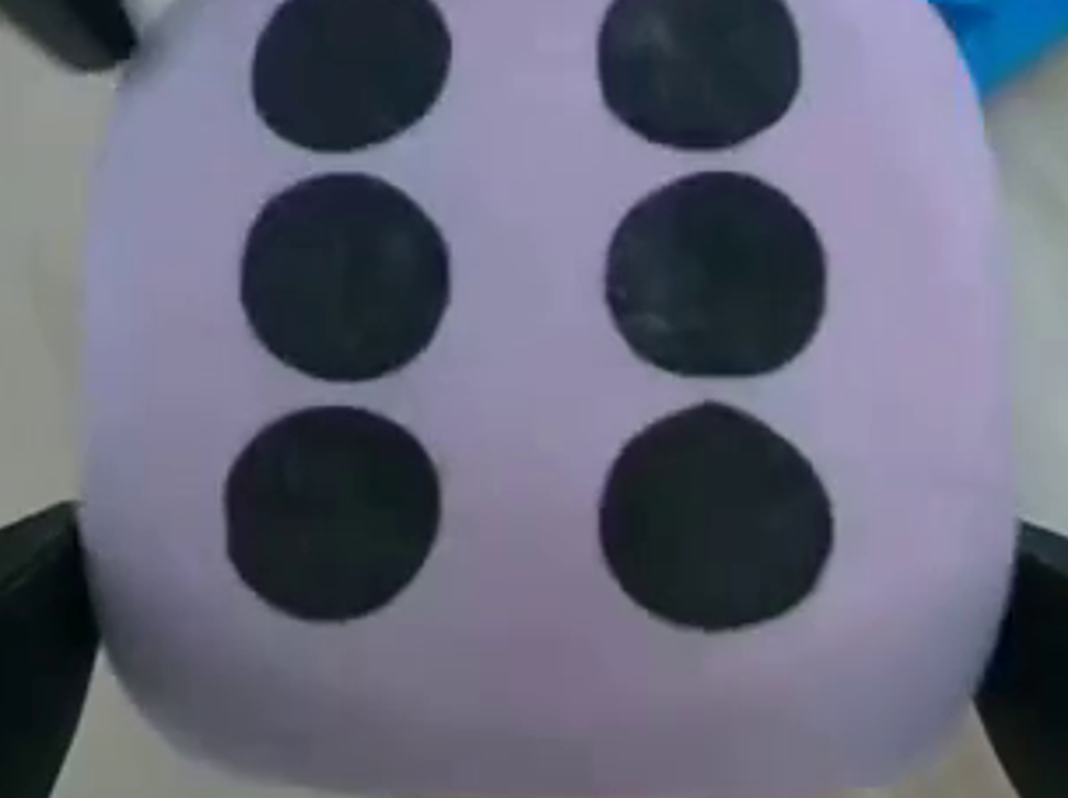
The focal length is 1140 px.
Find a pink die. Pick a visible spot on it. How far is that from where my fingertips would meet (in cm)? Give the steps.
Where the fingertips would meet: at (542, 554), depth ≈ 10.9 cm
Pink die: at (551, 474), depth ≈ 8.6 cm
Ahead = object depth - fingertip depth = 8.6 - 10.9 = -2.3 cm
Right of the fingertips ≈ -0.1 cm
Down from the fingertips ≈ -1.0 cm
Distance = √(ahead² + right² + down²) = √((-2.3)² + (-0.1)² + (-1.0)²) = 2.5 cm
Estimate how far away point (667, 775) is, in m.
0.085
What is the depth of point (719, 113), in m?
0.091
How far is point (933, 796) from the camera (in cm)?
14.9
